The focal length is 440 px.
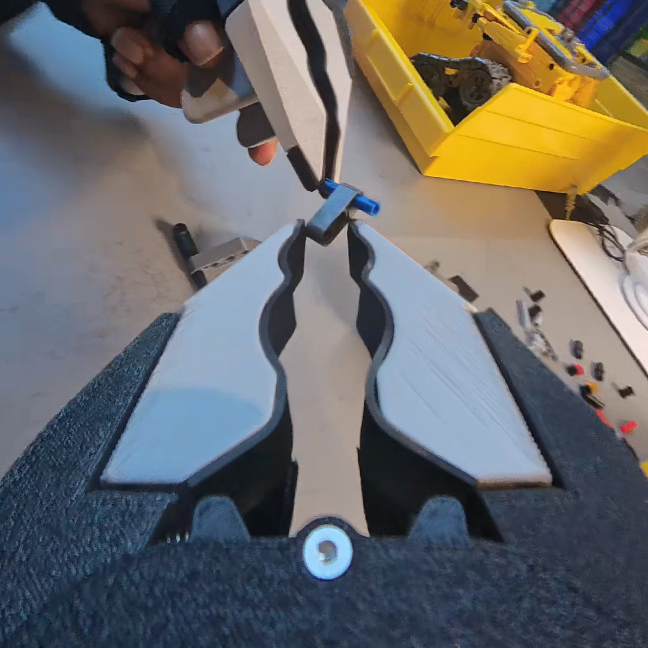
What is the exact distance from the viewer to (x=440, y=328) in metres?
0.091

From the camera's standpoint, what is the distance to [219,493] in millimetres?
69

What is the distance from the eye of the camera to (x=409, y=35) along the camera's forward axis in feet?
1.434

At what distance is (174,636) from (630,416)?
363mm

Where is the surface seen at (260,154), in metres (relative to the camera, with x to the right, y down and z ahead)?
(-0.030, -0.081, 0.197)

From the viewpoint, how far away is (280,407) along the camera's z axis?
77mm

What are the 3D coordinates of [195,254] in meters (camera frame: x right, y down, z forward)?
(-0.064, -0.037, 0.217)

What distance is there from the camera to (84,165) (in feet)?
0.718

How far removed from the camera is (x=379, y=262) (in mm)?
111

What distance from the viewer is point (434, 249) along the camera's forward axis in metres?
0.319

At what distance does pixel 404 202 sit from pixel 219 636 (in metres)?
0.319

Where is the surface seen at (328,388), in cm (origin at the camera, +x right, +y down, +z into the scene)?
(0.3, 2.9, 22.2)

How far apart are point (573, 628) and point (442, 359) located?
43 mm

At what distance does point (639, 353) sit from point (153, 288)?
0.383m

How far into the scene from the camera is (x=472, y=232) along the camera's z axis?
355 millimetres

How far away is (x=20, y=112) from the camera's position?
217mm

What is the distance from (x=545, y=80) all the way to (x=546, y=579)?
403 millimetres
